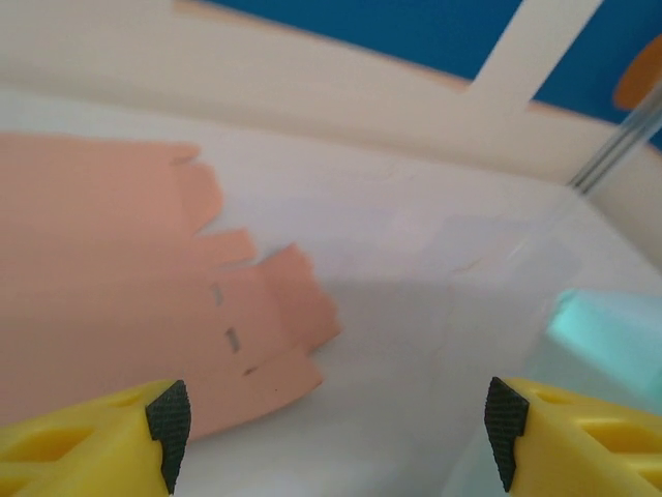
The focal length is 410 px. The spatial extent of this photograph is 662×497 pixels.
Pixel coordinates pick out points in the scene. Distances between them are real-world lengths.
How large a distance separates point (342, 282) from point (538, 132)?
1.732 ft

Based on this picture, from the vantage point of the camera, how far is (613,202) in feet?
2.61

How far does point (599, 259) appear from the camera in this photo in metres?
0.63

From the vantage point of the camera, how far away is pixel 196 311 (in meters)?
0.31

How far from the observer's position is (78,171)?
368 millimetres

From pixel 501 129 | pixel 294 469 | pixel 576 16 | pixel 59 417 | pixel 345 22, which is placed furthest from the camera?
pixel 501 129

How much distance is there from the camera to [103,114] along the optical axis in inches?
17.40

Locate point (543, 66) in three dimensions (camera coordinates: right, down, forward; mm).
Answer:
(321, -274, 610)

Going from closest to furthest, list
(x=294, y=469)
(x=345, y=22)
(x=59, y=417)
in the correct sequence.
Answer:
(x=59, y=417) < (x=294, y=469) < (x=345, y=22)

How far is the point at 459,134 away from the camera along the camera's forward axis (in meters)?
0.66

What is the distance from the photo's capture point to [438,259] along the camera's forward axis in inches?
18.73

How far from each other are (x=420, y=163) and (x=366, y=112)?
0.398 ft

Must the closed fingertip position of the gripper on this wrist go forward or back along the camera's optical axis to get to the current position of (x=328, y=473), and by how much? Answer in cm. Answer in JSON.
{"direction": "forward", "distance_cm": 17.1}

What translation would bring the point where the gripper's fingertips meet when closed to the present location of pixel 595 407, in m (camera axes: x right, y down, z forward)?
(0.047, -0.006, -0.020)

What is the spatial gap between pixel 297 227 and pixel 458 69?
34.9 cm

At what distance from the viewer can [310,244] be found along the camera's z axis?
0.41 metres

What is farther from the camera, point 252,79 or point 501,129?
point 501,129

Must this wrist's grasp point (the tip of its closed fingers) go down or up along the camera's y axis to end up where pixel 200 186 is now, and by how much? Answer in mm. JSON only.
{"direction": "up", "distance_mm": 97}

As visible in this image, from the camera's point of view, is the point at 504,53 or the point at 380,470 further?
the point at 504,53

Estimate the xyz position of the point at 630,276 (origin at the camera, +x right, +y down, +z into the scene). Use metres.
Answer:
(0.464, 0.045, 0.625)

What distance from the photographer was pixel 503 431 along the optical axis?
8.6cm

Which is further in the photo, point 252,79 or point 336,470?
point 252,79

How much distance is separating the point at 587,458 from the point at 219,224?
363 millimetres

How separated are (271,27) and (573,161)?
64.4 cm

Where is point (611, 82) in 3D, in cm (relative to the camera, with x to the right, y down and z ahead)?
(46.8, -27.6, 67.2)

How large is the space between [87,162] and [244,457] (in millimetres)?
304

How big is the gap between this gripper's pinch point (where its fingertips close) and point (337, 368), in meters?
0.24
